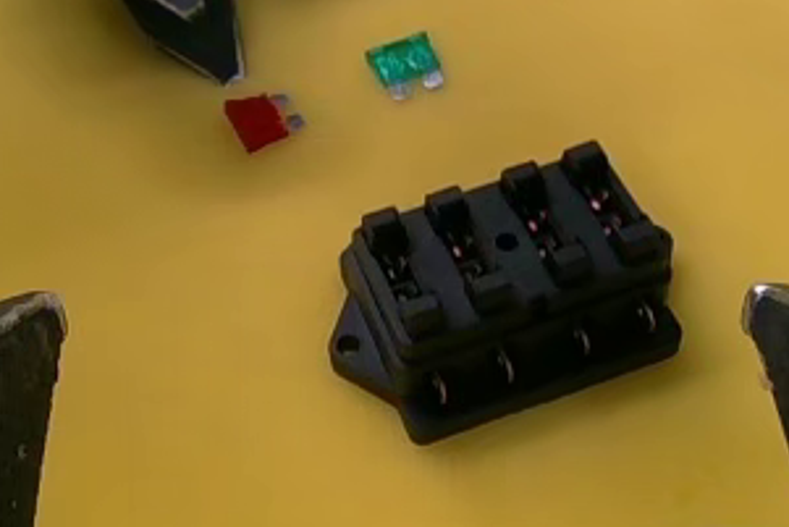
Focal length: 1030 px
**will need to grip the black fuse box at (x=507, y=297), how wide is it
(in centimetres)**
Approx. 4.8 cm

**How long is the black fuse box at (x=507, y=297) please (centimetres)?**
Approx. 7.7 cm

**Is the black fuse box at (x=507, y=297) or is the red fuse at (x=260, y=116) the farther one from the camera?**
The red fuse

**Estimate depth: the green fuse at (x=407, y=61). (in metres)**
Approx. 0.290 m

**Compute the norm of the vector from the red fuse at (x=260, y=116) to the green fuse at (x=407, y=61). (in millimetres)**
Approx. 45 mm

